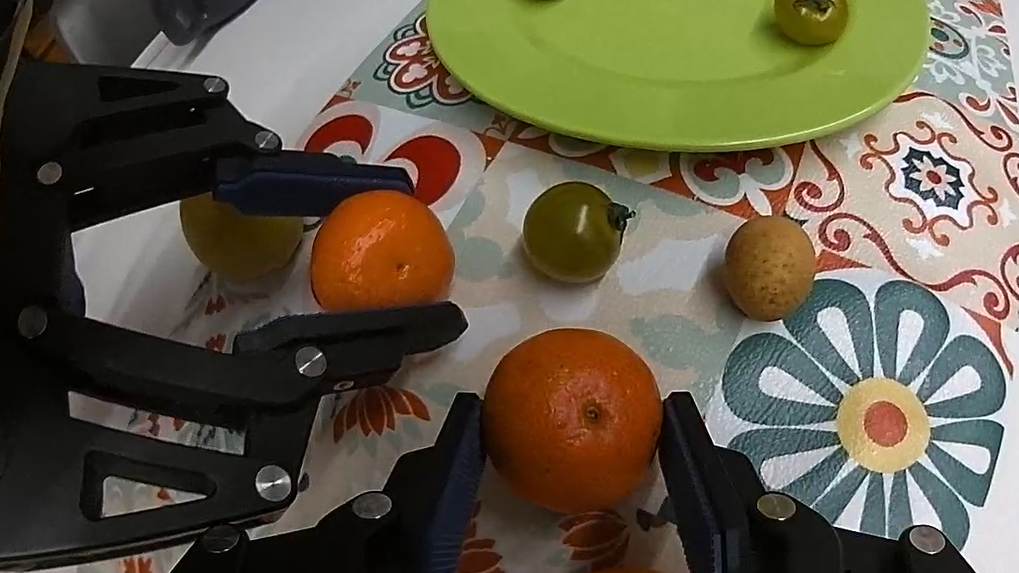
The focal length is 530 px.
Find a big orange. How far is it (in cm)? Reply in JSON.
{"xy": [571, 403], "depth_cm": 10.0}
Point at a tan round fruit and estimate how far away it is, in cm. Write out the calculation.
Location: (771, 256)
Opposite edges: (770, 215), (770, 320)
Apparent size = 320 − 215 = 105 px
Real size ≈ 2.7 cm
Distance = focal length × real size / apparent size = 530 × 2.7 / 105 = 13.6 cm
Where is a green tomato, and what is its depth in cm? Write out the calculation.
Location: (571, 229)
Opposite edges: (555, 279), (591, 184)
Apparent size = √((591 − 555)² + (279 − 184)²) = 102 px
Real size ≈ 2.8 cm
Distance = focal length × real size / apparent size = 530 × 2.8 / 102 = 14.5 cm
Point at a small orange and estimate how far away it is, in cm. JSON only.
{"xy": [382, 249], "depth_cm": 12.9}
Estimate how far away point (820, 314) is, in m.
0.14
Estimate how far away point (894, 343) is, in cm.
13.2
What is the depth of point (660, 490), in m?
0.13
